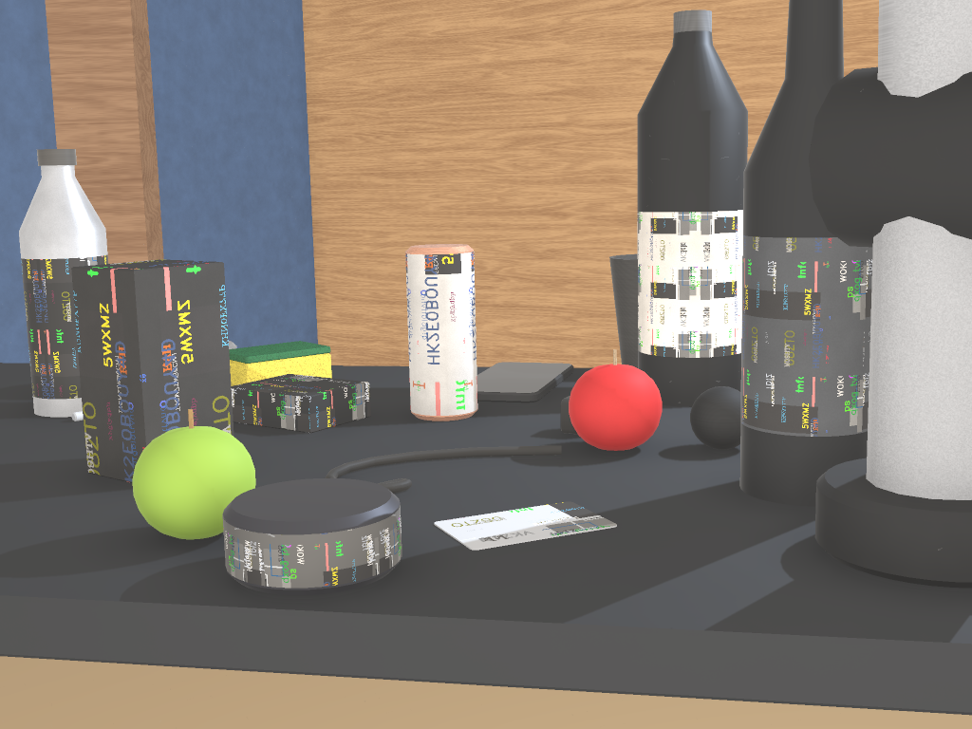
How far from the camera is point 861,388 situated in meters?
0.659

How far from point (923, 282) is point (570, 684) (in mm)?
240

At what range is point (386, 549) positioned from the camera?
556mm

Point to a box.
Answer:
(149, 355)

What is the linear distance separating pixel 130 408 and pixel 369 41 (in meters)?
3.774

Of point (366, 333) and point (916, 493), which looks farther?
point (366, 333)

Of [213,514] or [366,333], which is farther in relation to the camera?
[366,333]

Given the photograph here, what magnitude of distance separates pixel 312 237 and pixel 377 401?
11.976ft

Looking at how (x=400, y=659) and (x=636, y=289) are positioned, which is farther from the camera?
(x=636, y=289)

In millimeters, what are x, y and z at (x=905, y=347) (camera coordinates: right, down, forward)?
(193, -8, 545)

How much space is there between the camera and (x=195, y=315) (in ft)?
2.477

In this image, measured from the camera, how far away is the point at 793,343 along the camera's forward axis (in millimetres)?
652

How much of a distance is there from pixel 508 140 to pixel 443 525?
11.657 feet

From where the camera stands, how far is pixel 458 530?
0.632m

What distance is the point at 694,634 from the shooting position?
1.602 feet

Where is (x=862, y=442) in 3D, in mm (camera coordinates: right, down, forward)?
(212, 44, 665)

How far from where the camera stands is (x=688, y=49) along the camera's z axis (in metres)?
0.929

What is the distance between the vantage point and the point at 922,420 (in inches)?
21.46
